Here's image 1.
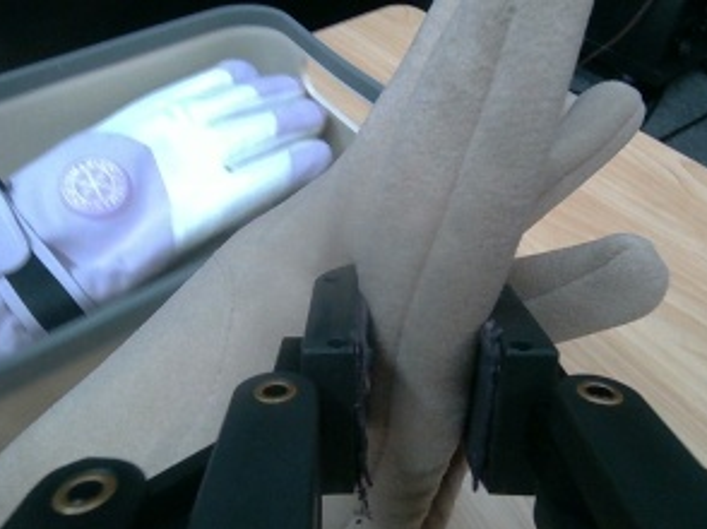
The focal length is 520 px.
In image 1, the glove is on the right.
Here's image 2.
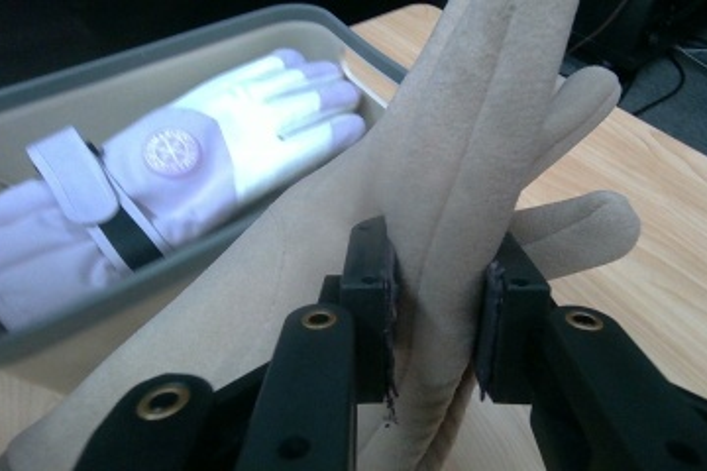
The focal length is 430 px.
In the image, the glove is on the right.
